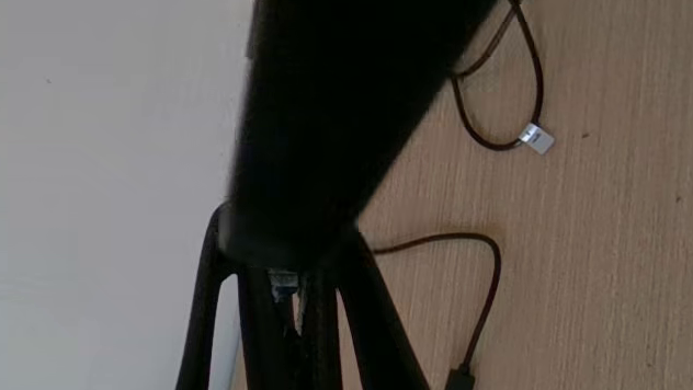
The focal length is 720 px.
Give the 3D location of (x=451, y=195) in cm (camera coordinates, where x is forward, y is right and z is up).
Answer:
(45.9, 6.2, -0.1)

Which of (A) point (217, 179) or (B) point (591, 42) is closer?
(B) point (591, 42)

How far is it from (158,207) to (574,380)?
291mm

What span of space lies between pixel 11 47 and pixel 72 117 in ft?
0.191

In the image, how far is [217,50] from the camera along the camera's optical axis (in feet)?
1.806

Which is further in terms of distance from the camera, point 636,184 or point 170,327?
point 170,327

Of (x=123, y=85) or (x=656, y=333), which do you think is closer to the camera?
(x=656, y=333)

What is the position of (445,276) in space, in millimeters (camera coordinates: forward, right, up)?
(442, 57, -49)

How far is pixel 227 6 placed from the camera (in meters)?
0.562

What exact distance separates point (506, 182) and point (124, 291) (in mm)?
256

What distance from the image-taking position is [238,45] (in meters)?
0.569

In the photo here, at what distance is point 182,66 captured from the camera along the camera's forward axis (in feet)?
1.722

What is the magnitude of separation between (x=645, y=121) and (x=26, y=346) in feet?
1.221

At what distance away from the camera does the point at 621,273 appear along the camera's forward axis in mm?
372

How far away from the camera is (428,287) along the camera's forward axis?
44.9 centimetres

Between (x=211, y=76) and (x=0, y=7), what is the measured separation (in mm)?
164

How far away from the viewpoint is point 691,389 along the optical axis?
1.100 feet

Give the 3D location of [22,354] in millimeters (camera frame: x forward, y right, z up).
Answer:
(415, -204, -100)

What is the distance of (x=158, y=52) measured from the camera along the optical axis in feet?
1.676

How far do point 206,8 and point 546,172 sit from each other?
0.283 m

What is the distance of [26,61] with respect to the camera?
436 millimetres
